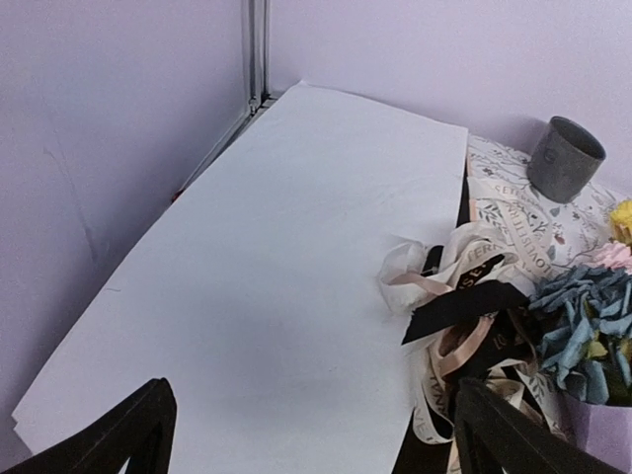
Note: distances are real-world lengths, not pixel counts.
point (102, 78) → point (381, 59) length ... 0.36 metres.
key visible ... No.
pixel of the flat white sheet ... (276, 276)
